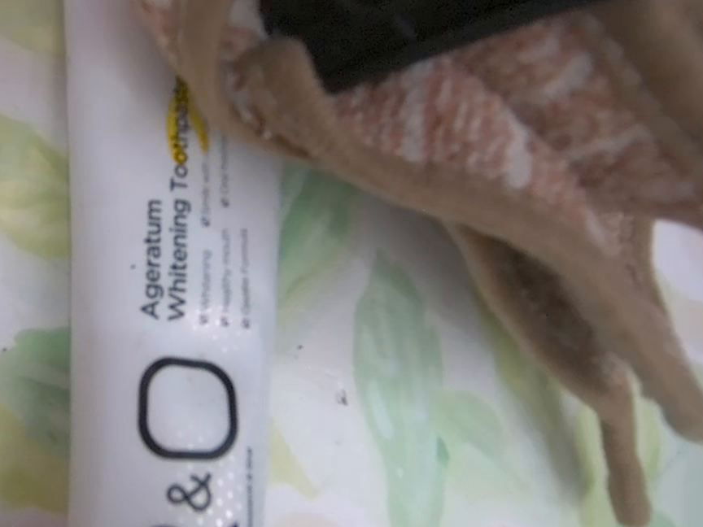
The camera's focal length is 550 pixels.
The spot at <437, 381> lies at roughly twelve centimetres from the camera.
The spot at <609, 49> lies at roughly eight centimetres from the camera.
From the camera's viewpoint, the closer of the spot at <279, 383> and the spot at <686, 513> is the spot at <279, 383>.
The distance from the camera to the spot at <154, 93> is nine centimetres.
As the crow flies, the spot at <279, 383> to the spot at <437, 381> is four centimetres.
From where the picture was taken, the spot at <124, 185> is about eight centimetres away.
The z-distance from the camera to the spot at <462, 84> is nine centimetres.
